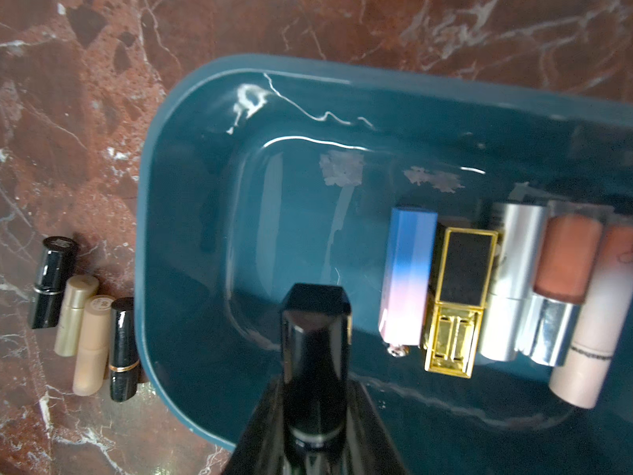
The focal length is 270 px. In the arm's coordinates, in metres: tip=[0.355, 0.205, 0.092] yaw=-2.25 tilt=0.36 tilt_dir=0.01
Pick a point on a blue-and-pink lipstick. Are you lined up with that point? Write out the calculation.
Blue-and-pink lipstick: pixel (405, 279)
Spot straight below the gripper: (314, 390)
Gap right in the image ≈ 0.035 m
Gap up in the image ≈ 0.020 m
Image right, in the arm's axes = (cos(yaw), sin(yaw)) = (cos(-2.25), sin(-2.25)) = (-0.628, -0.778)
Image up, in the arm's axes = (-sin(yaw), cos(yaw)) = (0.778, -0.628)
Move = gap right × image right + gap up × image up = 0.035 × (-0.628, -0.778) + 0.020 × (0.778, -0.628) = (-0.006, -0.040) m
Target = tip + move = (0.355, 0.205) + (-0.006, -0.040) = (0.349, 0.165) m
Distance to move = √((-0.006)² + (-0.040)²) = 0.040 m
Lined up (within 0.02 m)? 0.040 ≥ 0.02, so no
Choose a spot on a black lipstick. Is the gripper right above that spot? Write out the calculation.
Black lipstick: pixel (313, 341)
Spot straight below the gripper: (314, 390)
Gap right in the image ≈ 0.004 m
Gap up in the image ≈ 0.030 m
Image right, in the arm's axes = (cos(yaw), sin(yaw)) = (cos(-2.25), sin(-2.25)) = (-0.628, -0.778)
Image up, in the arm's axes = (-sin(yaw), cos(yaw)) = (0.778, -0.628)
Move = gap right × image right + gap up × image up = 0.004 × (-0.628, -0.778) + 0.030 × (0.778, -0.628) = (0.021, -0.022) m
Target = tip + move = (0.355, 0.205) + (0.021, -0.022) = (0.376, 0.183) m
Distance to move = √(0.021² + (-0.022)²) = 0.030 m
Lined up (within 0.02 m)? 0.030 ≥ 0.02, so no
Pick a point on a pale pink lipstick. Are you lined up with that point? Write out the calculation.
Pale pink lipstick: pixel (603, 312)
Spot straight below the gripper: (314, 390)
Gap right in the image ≈ 0.124 m
Gap up in the image ≈ 0.014 m
Image right, in the arm's axes = (cos(yaw), sin(yaw)) = (cos(-2.25), sin(-2.25)) = (-0.628, -0.778)
Image up, in the arm's axes = (-sin(yaw), cos(yaw)) = (0.778, -0.628)
Move = gap right × image right + gap up × image up = 0.124 × (-0.628, -0.778) + 0.014 × (0.778, -0.628) = (-0.067, -0.105) m
Target = tip + move = (0.355, 0.205) + (-0.067, -0.105) = (0.288, 0.100) m
Distance to move = √((-0.067)² + (-0.105)²) = 0.125 m
Lined up (within 0.02 m)? 0.125 ≥ 0.02, so no
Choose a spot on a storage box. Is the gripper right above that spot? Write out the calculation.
Storage box: pixel (172, 172)
Spot straight below the gripper: (314, 390)
Gap right in the image ≈ -0.074 m
Gap up in the image ≈ 0.071 m
Image right, in the arm's axes = (cos(yaw), sin(yaw)) = (cos(-2.25), sin(-2.25)) = (-0.628, -0.778)
Image up, in the arm's axes = (-sin(yaw), cos(yaw)) = (0.778, -0.628)
Move = gap right × image right + gap up × image up = -0.074 × (-0.628, -0.778) + 0.071 × (0.778, -0.628) = (0.102, 0.013) m
Target = tip + move = (0.355, 0.205) + (0.102, 0.013) = (0.457, 0.218) m
Distance to move = √(0.102² + 0.013²) = 0.103 m
Lined up (within 0.02 m)? 0.103 ≥ 0.02, so no
